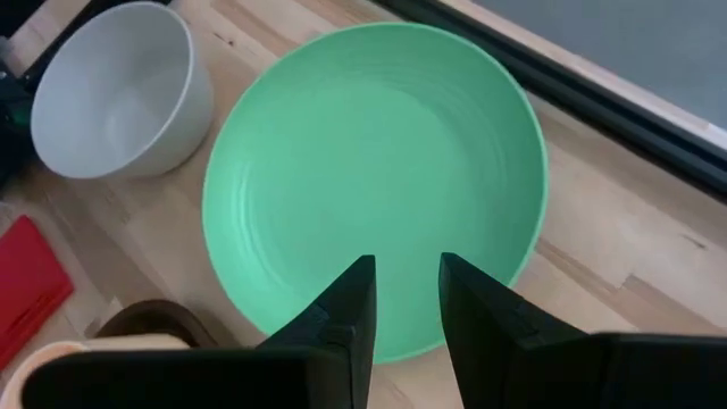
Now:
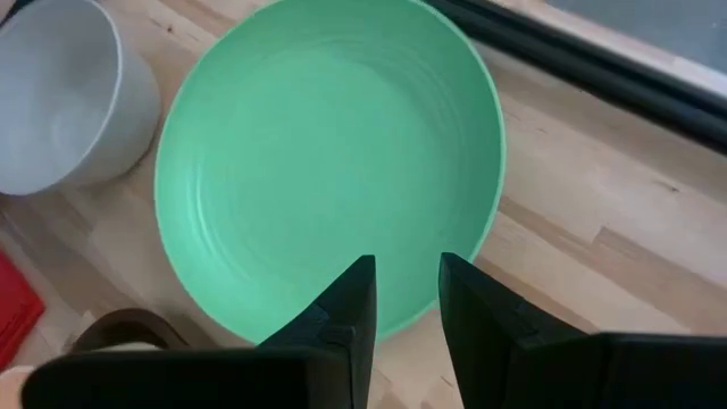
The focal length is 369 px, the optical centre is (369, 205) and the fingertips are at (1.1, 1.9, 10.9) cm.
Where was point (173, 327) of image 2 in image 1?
[201, 322]
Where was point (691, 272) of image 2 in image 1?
[712, 325]
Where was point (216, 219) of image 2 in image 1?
[256, 222]
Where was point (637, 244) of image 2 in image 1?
[663, 295]
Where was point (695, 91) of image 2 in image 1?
[723, 155]
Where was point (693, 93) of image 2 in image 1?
[721, 157]
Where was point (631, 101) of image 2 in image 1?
[664, 159]
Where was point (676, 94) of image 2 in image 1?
[708, 157]
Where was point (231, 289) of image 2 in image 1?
[263, 291]
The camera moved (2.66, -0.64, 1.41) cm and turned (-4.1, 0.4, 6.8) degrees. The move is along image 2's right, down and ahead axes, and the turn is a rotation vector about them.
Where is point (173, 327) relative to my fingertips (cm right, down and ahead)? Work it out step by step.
Match in image 1: (201, 322)
Lens distortion: small
Without the rotation = (201, 322) rotated by (4.1, -0.4, -6.8) degrees = (215, 313)
Parallax in x = 215 - 173 = 42 px
Pixels from centre = 215 - 369 = -154 px
Depth = (focal length * move right - pixels from centre * move ahead) / parallax = (369 * 2.66 - (-154) * 1.41) / 42 = (981.54 - (-217.14)) / 42 = 1198.68 / 42 = 28.5 cm
Right of the camera ≈ -15.3 cm
Down from the camera ≈ 9.6 cm
From the fingertips = (right, down, depth) - fingertips = (-15.3, 9.6, 28.5) - (1.1, 1.9, 10.9) = (-16.4, 7.7, 17.6) cm
Would closing now pinch that exact spot? no
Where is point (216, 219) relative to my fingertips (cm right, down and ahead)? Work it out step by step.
Match in image 1: (256, 222)
Lens distortion: small
Without the rotation = (256, 222) rotated by (4.1, -0.4, -6.8) degrees = (255, 209)
Parallax in x = 255 - 216 = 39 px
Pixels from centre = 255 - 369 = -114 px
Depth = (focal length * move right - pixels from centre * move ahead) / parallax = (369 * 2.66 - (-114) * 1.41) / 39 = (981.54 - (-160.74)) / 39 = 1142.28 / 39 = 29.3 cm
Right of the camera = (x - centre x) * depth / focal length = (216 - 369) * 29.3 / 369 = -12.1 cm
Down from the camera = (y - centre y) * depth / focal length = (219 - 205) * 29.3 / 369 = 1.1 cm
From the fingertips = (right, down, depth) - fingertips = (-12.1, 1.1, 29.3) - (1.1, 1.9, 10.9) = (-13.2, -0.8, 18.4) cm
Would closing now pinch that exact spot? no
